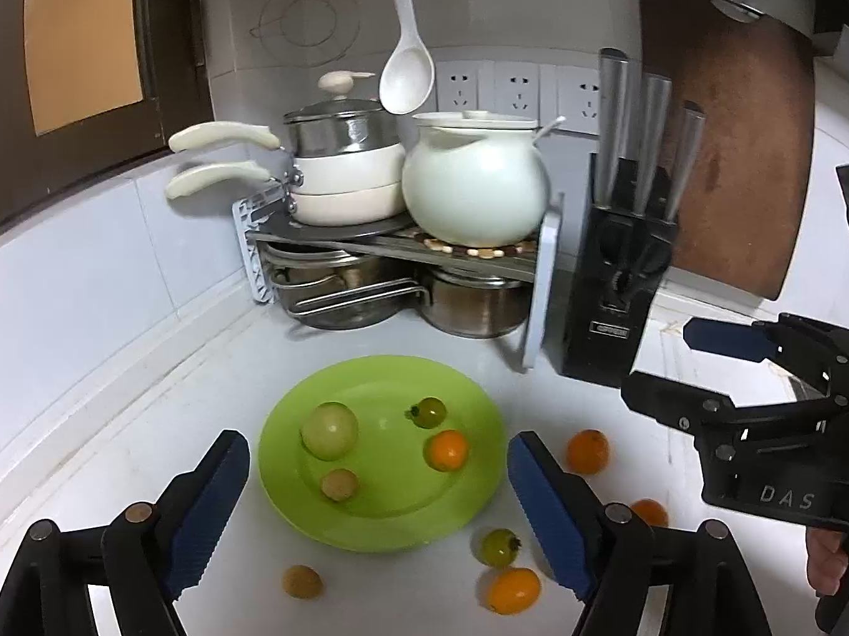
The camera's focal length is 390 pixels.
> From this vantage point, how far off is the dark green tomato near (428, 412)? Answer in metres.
Somewhere near 0.341 metres.
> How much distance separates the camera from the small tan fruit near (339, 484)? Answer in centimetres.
I'd say 28.6 centimetres.
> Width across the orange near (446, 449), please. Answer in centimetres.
The orange near (446, 449): about 3.9 centimetres.
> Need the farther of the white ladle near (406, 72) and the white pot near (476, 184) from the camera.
The white ladle, by depth.
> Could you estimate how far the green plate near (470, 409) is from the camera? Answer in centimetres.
Close to 35.3 centimetres.
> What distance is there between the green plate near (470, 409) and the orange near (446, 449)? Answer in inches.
Estimated: 2.6 inches.
